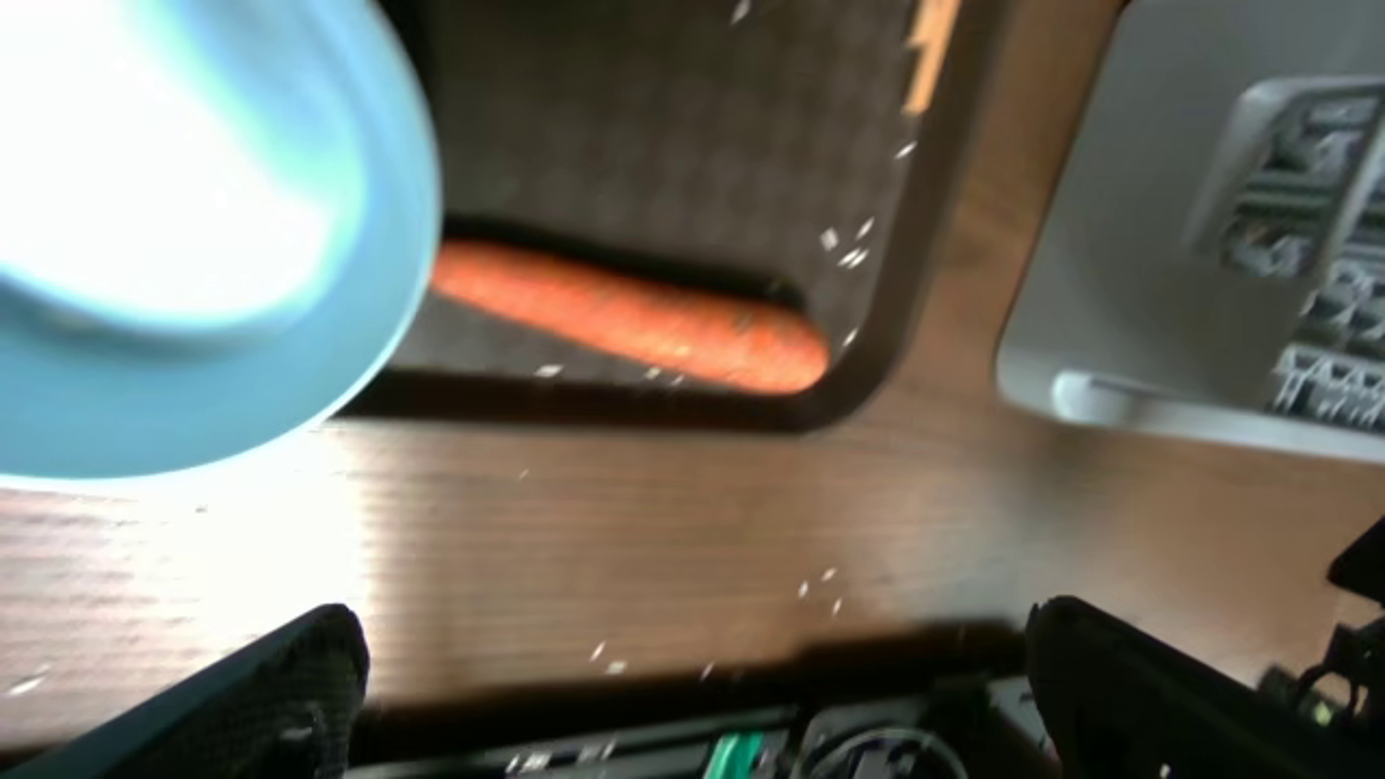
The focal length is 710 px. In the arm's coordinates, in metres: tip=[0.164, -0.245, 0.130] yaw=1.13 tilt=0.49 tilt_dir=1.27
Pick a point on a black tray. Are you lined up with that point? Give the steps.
Black tray: at (459, 35)
Where the gripper would land: (475, 344)
Error right in the image ≈ 0.005 m (as if seen from straight overhead; perspective puts the point's pixel left of the landing spot)
Error up in the image ≈ 0.083 m
Image right, in the arm's axes = (cos(yaw), sin(yaw)) = (cos(1.13), sin(1.13)) = (0.427, 0.904)
Image up, in the arm's axes = (-sin(yaw), cos(yaw)) = (-0.904, 0.427)
Move = error right * image right + error up * image up = 0.005 * (0.427, 0.904) + 0.083 * (-0.904, 0.427) = (-0.073, 0.040) m
Goal = tip + move = (0.164, -0.245) + (-0.073, 0.040) = (0.091, -0.205) m
Distance to move = sqrt((-0.073)^2 + 0.040^2) = 0.083 m
Lined up (within 0.02 m)? 0.083 >= 0.02, so no
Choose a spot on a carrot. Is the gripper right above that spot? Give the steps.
Carrot: at (739, 342)
Where the gripper would land: (475, 344)
Error right in the image ≈ 0.073 m
Error up in the image ≈ -0.001 m
Image right, in the arm's axes = (cos(yaw), sin(yaw)) = (cos(1.13), sin(1.13)) = (0.427, 0.904)
Image up, in the arm's axes = (-sin(yaw), cos(yaw)) = (-0.904, 0.427)
Move = error right * image right + error up * image up = 0.073 * (0.427, 0.904) + (-0.001) * (-0.904, 0.427) = (0.032, 0.066) m
Goal = tip + move = (0.164, -0.245) + (0.032, 0.066) = (0.196, -0.179) m
Distance to move = sqrt(0.032^2 + 0.066^2) = 0.073 m
Lined up (within 0.02 m)? 0.073 >= 0.02, so no
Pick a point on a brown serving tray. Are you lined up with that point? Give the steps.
Brown serving tray: at (425, 388)
Where the gripper would land: (475, 344)
Error right in the image ≈ -0.016 m
Error up in the image ≈ -0.010 m
Image right, in the arm's axes = (cos(yaw), sin(yaw)) = (cos(1.13), sin(1.13)) = (0.427, 0.904)
Image up, in the arm's axes = (-sin(yaw), cos(yaw)) = (-0.904, 0.427)
Move = error right * image right + error up * image up = -0.016 * (0.427, 0.904) + (-0.010) * (-0.904, 0.427) = (0.002, -0.019) m
Goal = tip + move = (0.164, -0.245) + (0.002, -0.019) = (0.166, -0.264) m
Distance to move = sqrt(0.002^2 + (-0.019)^2) = 0.019 m
Lined up (within 0.02 m)? 0.019 < 0.02, so yes
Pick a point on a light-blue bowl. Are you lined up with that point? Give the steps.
Light-blue bowl: at (122, 407)
Where the gripper would land: (475, 344)
Error right in the image ≈ -0.081 m
Error up in the image ≈ 0.004 m
Image right, in the arm's axes = (cos(yaw), sin(yaw)) = (cos(1.13), sin(1.13)) = (0.427, 0.904)
Image up, in the arm's axes = (-sin(yaw), cos(yaw)) = (-0.904, 0.427)
Move = error right * image right + error up * image up = -0.081 * (0.427, 0.904) + 0.004 * (-0.904, 0.427) = (-0.038, -0.072) m
Goal = tip + move = (0.164, -0.245) + (-0.038, -0.072) = (0.126, -0.317) m
Distance to move = sqrt((-0.038)^2 + (-0.072)^2) = 0.081 m
Lined up (within 0.02 m)? 0.081 >= 0.02, so no
